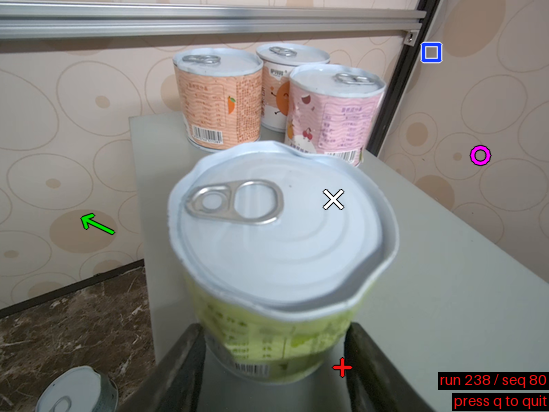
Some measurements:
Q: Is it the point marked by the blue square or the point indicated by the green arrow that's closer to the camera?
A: The closer one is the point indicated by the green arrow.
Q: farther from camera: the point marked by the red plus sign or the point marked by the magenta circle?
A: It's the point marked by the magenta circle.
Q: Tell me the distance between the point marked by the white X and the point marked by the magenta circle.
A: Just about 60.7 centimeters.
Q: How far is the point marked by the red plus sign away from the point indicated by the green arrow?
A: Just about 52.3 centimeters.
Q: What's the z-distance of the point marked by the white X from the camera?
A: Looks like 8.7 centimeters.
